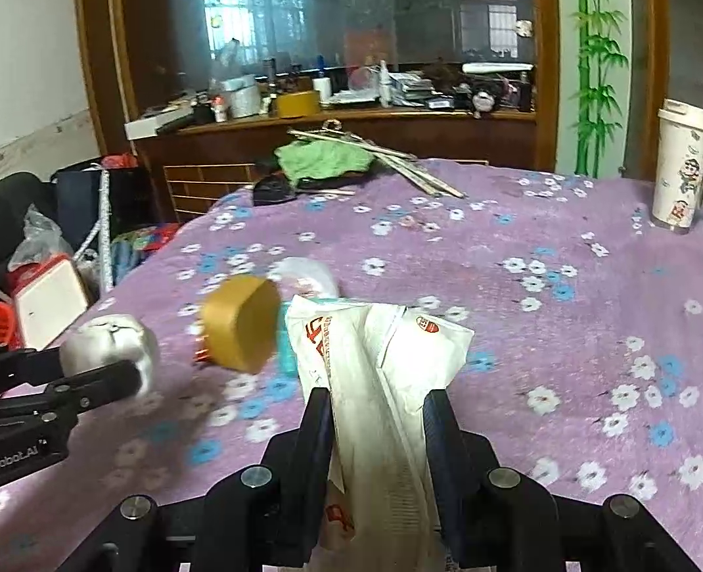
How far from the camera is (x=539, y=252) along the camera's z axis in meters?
0.419

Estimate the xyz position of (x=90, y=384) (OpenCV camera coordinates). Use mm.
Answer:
(-128, 47, 162)

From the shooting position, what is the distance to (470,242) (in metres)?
0.444

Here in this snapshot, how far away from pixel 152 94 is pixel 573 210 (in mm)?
1320

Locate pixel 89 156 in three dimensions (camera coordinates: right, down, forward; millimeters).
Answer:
(-1154, -570, 1431)

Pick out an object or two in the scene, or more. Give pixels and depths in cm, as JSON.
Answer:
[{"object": "white plastic bag", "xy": [382, 368], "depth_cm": 12.1}]

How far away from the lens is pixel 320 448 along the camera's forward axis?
0.288ft

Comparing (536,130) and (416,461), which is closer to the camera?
(416,461)

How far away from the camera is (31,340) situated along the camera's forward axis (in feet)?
2.365

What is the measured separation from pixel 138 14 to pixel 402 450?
1509 mm

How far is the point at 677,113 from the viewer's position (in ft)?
1.208

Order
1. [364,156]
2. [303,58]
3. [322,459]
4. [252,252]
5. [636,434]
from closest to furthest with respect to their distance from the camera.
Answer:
[322,459], [636,434], [252,252], [364,156], [303,58]

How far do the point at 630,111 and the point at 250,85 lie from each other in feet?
3.234

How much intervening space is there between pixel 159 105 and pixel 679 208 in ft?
4.436

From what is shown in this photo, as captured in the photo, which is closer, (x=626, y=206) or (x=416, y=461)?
(x=416, y=461)

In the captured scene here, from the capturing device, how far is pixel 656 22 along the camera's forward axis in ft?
1.658

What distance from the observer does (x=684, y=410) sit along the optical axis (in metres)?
0.206

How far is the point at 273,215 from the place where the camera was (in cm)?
56.4
